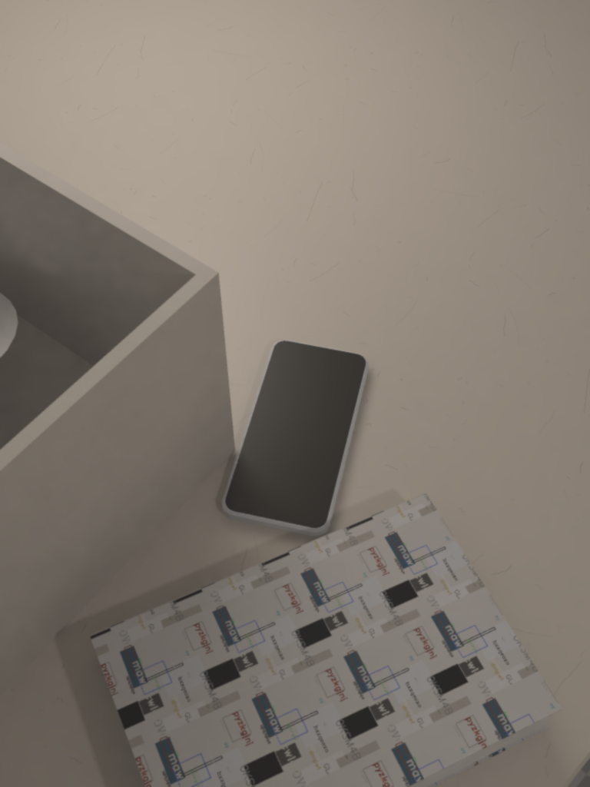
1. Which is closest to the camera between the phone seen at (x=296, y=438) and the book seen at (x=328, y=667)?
the book
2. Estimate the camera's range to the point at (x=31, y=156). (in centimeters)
82.4 cm
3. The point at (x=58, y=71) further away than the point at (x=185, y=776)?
yes
